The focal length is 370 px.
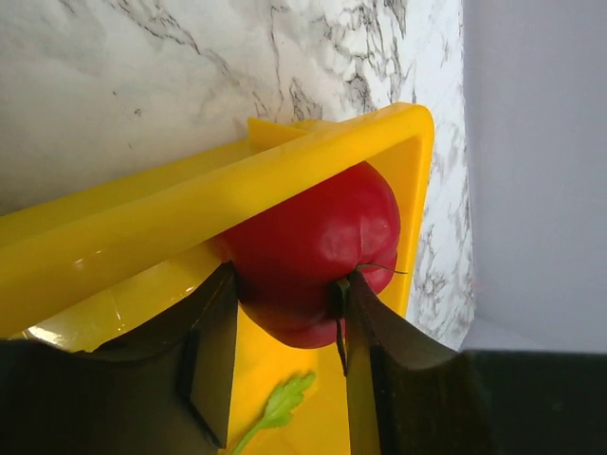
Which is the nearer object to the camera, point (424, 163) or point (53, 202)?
point (53, 202)

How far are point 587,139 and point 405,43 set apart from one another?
196 millimetres

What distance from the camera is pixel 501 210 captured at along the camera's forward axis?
0.456m

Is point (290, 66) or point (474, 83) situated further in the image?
point (474, 83)

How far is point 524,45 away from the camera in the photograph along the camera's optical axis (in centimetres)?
28.0

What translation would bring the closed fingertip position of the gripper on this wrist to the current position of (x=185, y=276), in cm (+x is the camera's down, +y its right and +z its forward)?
(0.1, -4.7, 1.4)

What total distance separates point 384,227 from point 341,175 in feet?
0.082

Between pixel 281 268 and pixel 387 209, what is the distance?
0.046 metres

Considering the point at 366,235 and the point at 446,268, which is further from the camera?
the point at 446,268

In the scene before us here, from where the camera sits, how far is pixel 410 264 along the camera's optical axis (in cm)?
19.4

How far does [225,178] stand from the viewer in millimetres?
95

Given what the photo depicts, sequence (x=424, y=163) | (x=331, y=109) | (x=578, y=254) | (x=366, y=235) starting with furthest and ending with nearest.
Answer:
1. (x=578, y=254)
2. (x=331, y=109)
3. (x=424, y=163)
4. (x=366, y=235)

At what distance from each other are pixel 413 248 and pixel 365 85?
10.1 centimetres

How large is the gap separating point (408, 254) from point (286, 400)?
0.485 feet

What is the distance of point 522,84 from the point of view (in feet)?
1.008

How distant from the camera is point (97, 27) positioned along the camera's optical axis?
108 mm

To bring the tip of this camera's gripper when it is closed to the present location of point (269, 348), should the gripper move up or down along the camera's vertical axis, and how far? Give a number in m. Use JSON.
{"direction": "down", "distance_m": 0.054}

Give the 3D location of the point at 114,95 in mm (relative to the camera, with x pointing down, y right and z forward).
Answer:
(-44, -61, 118)

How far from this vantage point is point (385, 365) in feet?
0.219

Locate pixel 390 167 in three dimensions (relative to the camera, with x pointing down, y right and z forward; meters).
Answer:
(-0.029, 0.038, 0.168)

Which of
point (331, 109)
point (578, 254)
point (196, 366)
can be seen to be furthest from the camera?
point (578, 254)

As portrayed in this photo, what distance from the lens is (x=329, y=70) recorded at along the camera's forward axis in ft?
0.627

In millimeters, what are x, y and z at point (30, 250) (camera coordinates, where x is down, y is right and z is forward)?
(3, -52, 69)

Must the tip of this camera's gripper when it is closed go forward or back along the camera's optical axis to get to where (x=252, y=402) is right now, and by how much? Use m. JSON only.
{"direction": "forward", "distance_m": 0.091}

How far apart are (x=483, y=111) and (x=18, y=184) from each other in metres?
0.366

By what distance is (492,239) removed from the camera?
1.697 ft

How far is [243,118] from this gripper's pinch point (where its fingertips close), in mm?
72
